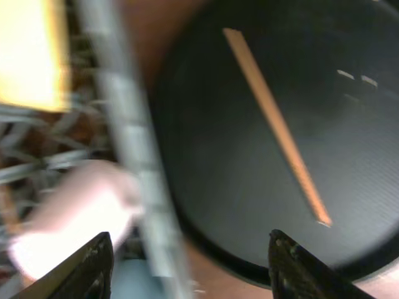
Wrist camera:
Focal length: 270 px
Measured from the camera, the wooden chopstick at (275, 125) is 30.3 cm away.
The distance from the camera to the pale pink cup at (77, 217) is 19.6 cm.
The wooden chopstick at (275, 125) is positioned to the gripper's right.
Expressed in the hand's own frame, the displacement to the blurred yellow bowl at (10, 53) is 11.2 cm to the left, 5.3 cm up and 10.4 cm forward.
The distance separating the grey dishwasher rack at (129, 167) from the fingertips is 14.9 cm.
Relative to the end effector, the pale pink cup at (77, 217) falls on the left.
